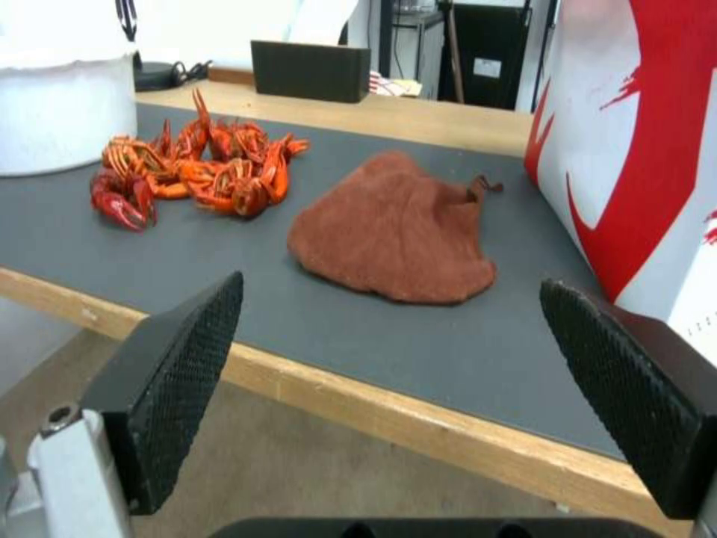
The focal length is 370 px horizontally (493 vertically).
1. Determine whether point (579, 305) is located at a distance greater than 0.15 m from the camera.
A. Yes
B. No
B
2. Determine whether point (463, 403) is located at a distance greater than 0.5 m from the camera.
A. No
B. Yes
A
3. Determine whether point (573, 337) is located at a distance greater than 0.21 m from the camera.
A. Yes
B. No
B
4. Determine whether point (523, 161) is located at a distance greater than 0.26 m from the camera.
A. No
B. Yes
B
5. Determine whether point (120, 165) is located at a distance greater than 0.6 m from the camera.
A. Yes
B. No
B
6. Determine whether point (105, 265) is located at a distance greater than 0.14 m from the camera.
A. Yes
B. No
A
